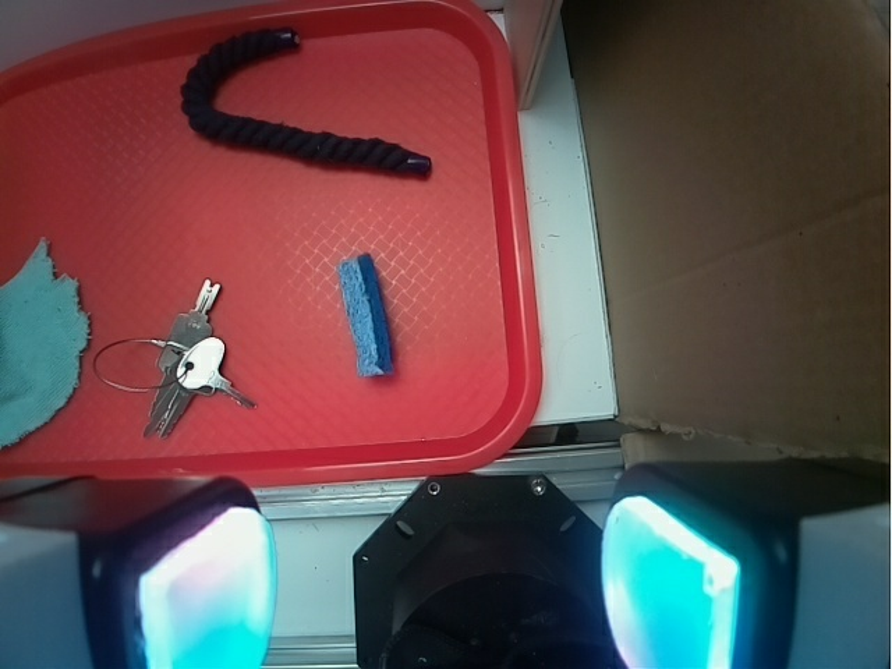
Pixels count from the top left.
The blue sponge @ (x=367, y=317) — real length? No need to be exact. 3 inches end to end.
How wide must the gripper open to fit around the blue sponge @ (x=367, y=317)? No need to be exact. Best guess: 1 inch.
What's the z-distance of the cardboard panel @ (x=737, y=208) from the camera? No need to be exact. The camera is 6 inches from the cardboard panel @ (x=737, y=208).
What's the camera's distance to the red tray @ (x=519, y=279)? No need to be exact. 11 inches or so.
